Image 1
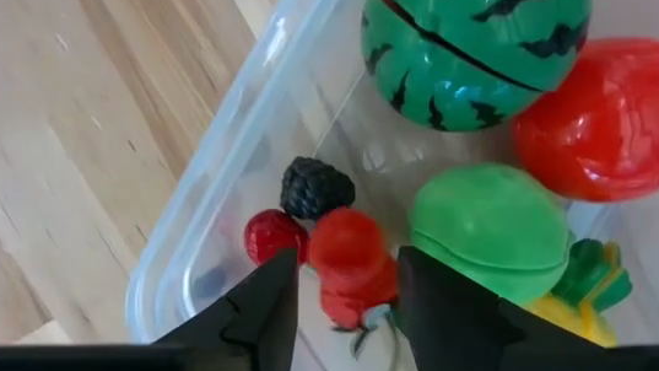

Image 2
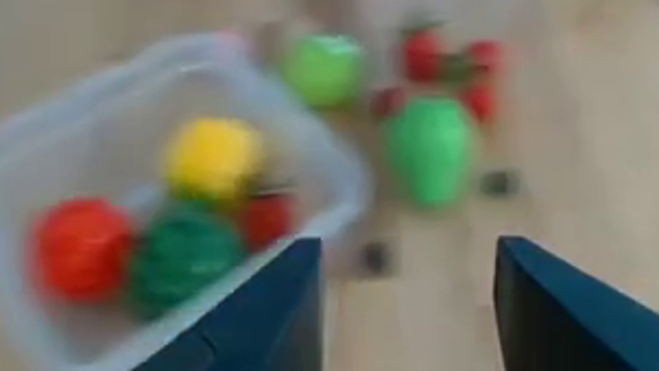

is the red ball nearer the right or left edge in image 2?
Left.
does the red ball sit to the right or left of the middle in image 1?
Right.
